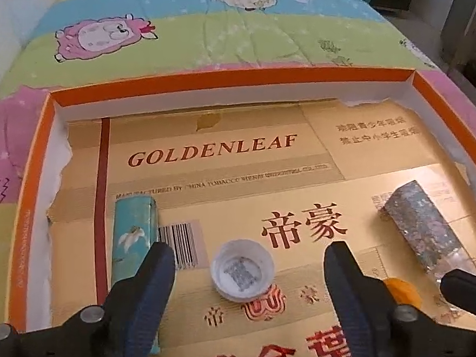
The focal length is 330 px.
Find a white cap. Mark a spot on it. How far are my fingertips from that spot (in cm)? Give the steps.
Where the fingertips would meet: pixel (250, 248), depth ≈ 13.1 cm
White cap: pixel (242, 266), depth ≈ 15.3 cm
Forward = object depth − fingertip depth = 15.3 − 13.1 = 2.2 cm
Right of the fingertips ≈ -0.4 cm
Down from the fingertips ≈ 1.5 cm
Total distance = √(forward² + right² + down²) = √(2.2² + (-0.4)² + 1.5²) = 2.7 cm
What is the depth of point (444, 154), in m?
0.23
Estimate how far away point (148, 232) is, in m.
0.15
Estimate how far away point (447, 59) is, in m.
1.51
